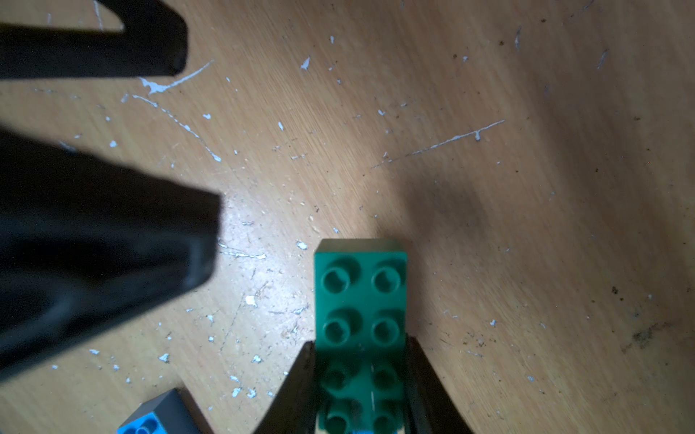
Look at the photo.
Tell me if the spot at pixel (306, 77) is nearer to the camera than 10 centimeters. No.
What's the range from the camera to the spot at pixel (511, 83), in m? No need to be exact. About 0.14 meters.
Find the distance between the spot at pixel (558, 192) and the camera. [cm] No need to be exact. 15 centimeters, roughly.
